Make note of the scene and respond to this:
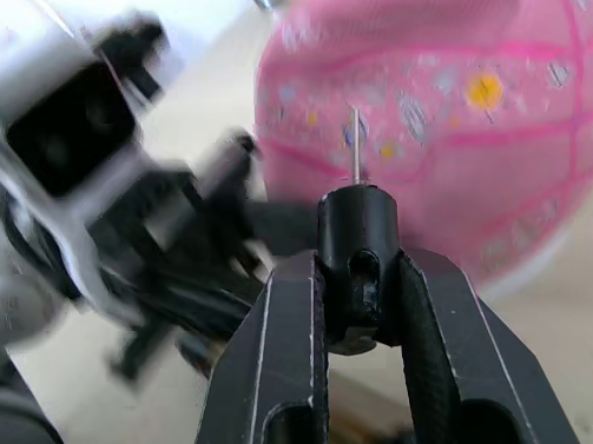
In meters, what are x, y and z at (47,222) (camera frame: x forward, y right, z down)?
(0.163, -0.087, 0.000)

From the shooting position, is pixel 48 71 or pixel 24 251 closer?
pixel 48 71

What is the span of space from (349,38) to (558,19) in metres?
0.085

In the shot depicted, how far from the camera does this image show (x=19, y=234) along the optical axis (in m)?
0.227

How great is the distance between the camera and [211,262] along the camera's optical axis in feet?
0.573

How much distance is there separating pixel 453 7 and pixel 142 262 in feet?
0.484

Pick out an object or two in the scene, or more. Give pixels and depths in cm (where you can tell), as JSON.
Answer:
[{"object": "thin steel needle", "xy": [356, 144]}, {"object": "ball", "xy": [452, 108], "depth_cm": 15.8}]

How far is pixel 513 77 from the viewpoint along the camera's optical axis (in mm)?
151

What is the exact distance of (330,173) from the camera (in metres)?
0.239

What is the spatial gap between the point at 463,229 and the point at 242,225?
0.086 m

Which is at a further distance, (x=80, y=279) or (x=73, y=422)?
(x=73, y=422)

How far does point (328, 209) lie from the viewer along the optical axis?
97 mm

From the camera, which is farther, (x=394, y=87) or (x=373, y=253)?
(x=394, y=87)

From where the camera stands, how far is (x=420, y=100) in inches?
7.97

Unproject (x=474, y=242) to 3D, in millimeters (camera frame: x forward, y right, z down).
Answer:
(176, 69, 8)

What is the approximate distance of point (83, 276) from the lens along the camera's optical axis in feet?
0.559

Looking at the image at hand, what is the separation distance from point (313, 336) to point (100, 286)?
12.9 centimetres

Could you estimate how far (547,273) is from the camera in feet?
0.726
